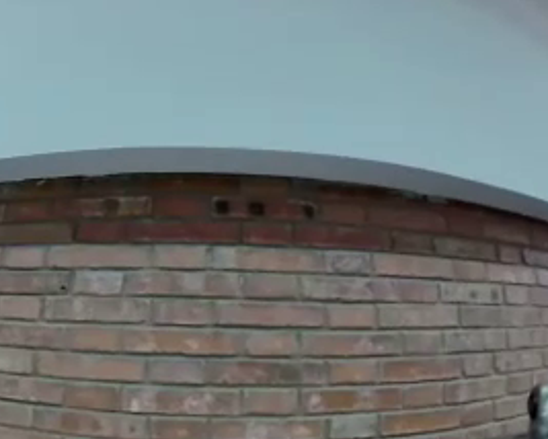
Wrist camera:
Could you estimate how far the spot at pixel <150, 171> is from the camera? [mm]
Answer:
602 millimeters
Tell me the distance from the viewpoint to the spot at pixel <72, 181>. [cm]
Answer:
60.8 centimeters
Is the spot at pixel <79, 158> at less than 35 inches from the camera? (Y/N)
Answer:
Y
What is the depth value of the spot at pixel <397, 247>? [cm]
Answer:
73.6 centimeters
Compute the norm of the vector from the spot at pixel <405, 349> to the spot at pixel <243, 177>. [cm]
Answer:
51.2 centimeters
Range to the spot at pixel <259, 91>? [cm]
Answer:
63.2 centimeters
